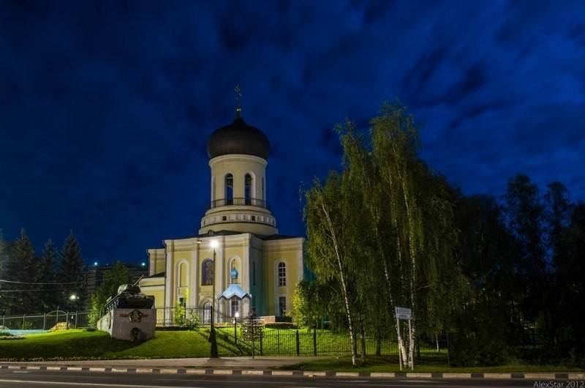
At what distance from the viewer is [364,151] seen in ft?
61.1

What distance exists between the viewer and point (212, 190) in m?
48.1

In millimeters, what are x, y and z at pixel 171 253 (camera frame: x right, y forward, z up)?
(-9444, 44062, -4651)

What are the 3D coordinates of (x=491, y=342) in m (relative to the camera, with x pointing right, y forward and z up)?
(6.33, 18.02, -4.72)

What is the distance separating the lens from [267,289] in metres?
45.2

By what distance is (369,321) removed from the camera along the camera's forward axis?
1809cm

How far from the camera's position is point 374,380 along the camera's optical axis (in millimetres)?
14070

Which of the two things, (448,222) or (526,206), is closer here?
(448,222)

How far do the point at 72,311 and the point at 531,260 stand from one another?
50.6 metres

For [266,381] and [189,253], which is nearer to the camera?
[266,381]

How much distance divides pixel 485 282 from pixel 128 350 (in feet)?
55.6

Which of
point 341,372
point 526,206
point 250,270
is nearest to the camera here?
point 341,372

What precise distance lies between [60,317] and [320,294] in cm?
3948

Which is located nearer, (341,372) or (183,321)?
(341,372)

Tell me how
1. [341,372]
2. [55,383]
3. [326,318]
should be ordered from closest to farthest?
[55,383] → [341,372] → [326,318]

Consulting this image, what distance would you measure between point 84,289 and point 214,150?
32936 millimetres

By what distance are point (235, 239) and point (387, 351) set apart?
20.1 m

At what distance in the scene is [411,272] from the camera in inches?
696

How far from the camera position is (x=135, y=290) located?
27672 millimetres

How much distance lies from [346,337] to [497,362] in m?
8.60

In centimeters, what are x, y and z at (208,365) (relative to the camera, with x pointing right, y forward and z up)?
(-276, 1848, -561)

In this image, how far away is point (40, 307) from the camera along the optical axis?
60.6 meters

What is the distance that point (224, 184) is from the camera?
47.5 metres
